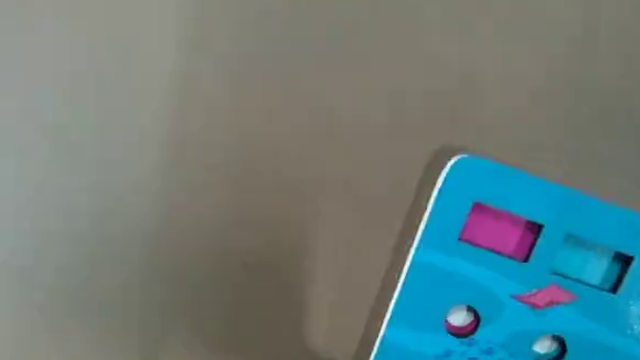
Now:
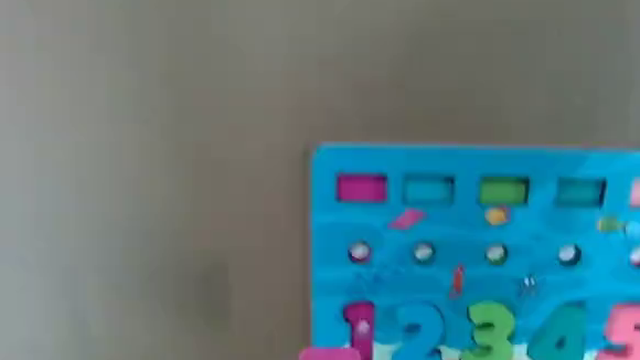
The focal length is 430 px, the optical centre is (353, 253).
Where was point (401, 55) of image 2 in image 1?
[620, 66]
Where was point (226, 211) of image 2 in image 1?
[292, 203]
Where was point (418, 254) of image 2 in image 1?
[541, 349]
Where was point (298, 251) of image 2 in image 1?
[373, 291]
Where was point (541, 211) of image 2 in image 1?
out of view
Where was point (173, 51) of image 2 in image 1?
out of view
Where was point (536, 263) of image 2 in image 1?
out of view
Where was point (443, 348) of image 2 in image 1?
out of view
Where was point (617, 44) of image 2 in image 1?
out of view
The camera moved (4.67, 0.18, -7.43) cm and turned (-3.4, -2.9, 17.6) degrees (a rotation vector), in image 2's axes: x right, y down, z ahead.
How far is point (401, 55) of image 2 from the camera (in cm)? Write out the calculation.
Match in image 1: (620, 66)
Lens distortion: small
With the camera's turn undone = (620, 66) rotated by (3.4, 2.9, -17.6) degrees = (582, -52)
Parallax in x = 582 - 401 = 181 px
Pixels from centre = 582 - 353 = 229 px
Depth = (focal length · move right - pixels from centre · move ahead) / parallax = (430 · 4.67 - 229 · (-7.43)) / 181 = (2008.1 - (-1701.47)) / 181 = 3709.57 / 181 = 20.5 cm
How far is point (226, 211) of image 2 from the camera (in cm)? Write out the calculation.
Match in image 1: (292, 203)
Lens distortion: small
With the camera's turn undone = (292, 203) rotated by (3.4, 2.9, -17.6) degrees = (297, 195)
Parallax in x = 297 - 226 = 71 px
Pixels from centre = 297 - 353 = -56 px
Depth = (focal length · move right - pixels from centre · move ahead) / parallax = (430 · 4.67 - (-56) · (-7.43)) / 71 = (2008.1 - 416.08) / 71 = 1592.02 / 71 = 22.4 cm
